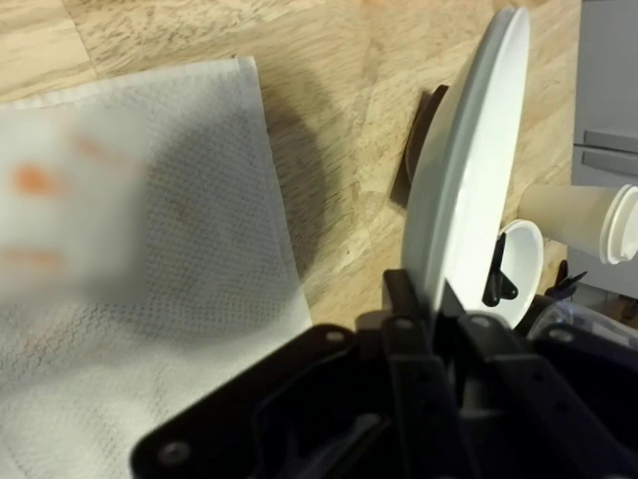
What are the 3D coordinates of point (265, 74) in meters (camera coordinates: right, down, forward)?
(-0.033, -0.102, 0.301)

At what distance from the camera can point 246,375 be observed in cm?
10.6

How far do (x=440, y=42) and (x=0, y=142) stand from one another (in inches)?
13.01

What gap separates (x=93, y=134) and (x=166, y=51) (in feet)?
0.193

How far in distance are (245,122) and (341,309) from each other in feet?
0.606

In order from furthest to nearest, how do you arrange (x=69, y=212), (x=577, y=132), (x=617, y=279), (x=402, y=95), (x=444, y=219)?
(x=617, y=279)
(x=577, y=132)
(x=402, y=95)
(x=69, y=212)
(x=444, y=219)

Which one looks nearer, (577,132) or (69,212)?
(69,212)

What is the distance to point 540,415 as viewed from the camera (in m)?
0.086

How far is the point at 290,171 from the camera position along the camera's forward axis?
33.4 centimetres

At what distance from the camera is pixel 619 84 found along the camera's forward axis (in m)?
1.317

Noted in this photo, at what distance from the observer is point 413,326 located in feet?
0.411

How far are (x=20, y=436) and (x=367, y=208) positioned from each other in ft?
0.896

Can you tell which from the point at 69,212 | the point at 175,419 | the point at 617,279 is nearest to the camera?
the point at 175,419

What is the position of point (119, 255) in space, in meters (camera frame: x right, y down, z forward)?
(-0.108, 0.008, 0.266)

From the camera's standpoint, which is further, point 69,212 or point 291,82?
point 291,82

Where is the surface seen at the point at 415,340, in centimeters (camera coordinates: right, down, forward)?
(2.3, 2.5, 11.8)

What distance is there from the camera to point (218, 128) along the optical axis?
11.20 inches

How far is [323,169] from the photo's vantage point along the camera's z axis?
0.354 metres

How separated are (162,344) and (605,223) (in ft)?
1.471

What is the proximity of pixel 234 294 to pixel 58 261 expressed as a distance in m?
0.111

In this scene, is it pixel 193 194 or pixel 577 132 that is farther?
pixel 577 132

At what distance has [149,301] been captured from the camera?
0.284 metres

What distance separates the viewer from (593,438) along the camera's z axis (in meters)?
0.077
